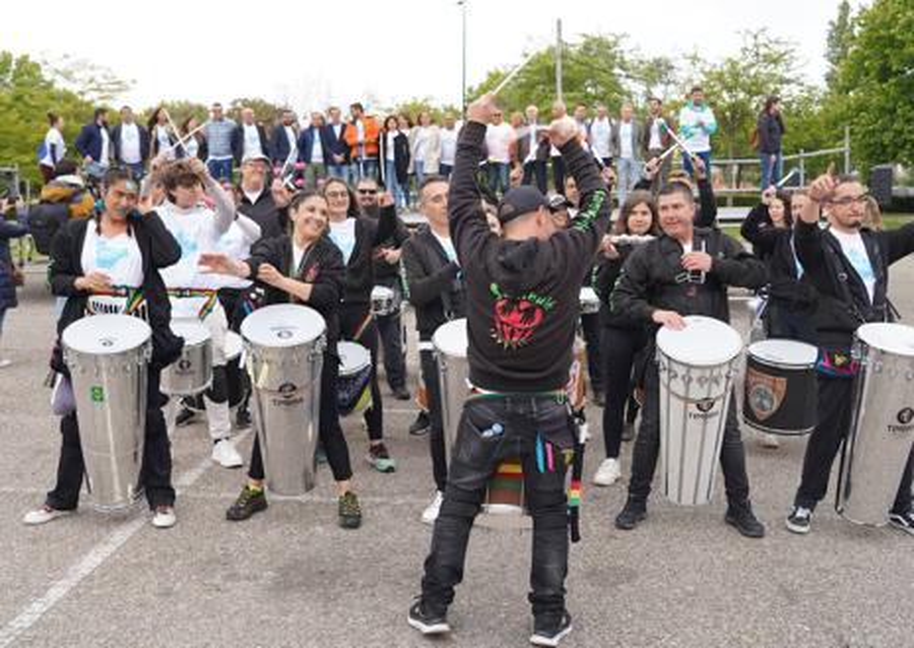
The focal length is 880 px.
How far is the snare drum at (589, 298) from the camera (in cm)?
643.0
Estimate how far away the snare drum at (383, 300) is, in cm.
664.8
